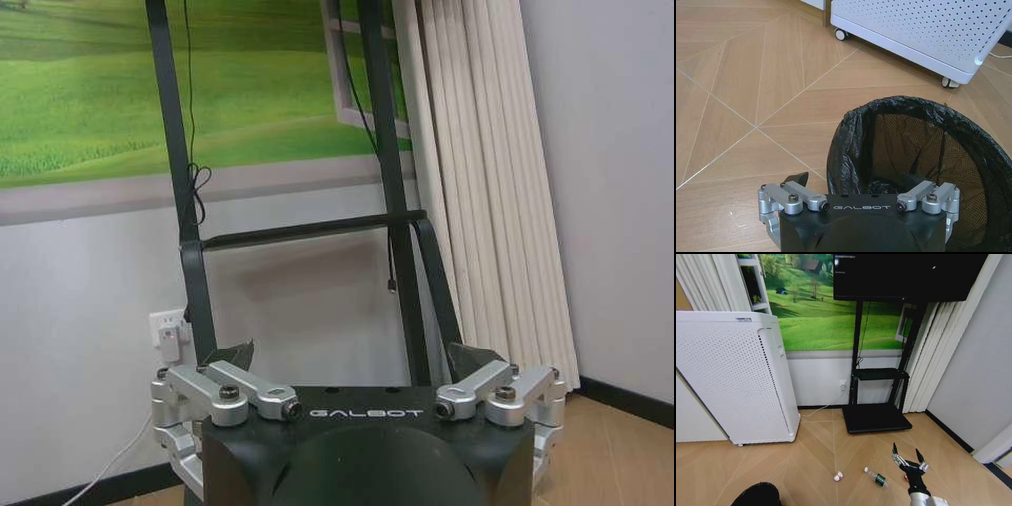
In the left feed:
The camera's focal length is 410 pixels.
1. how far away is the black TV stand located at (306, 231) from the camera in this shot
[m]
0.811 metres.
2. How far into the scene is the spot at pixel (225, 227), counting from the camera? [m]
It's roughly 1.059 metres from the lens.
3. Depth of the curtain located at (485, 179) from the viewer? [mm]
It's about 1115 millimetres away.
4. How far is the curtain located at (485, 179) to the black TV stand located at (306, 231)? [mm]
Estimated: 578 millimetres.
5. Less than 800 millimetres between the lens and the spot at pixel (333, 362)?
no
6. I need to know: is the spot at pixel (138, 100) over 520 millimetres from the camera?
yes
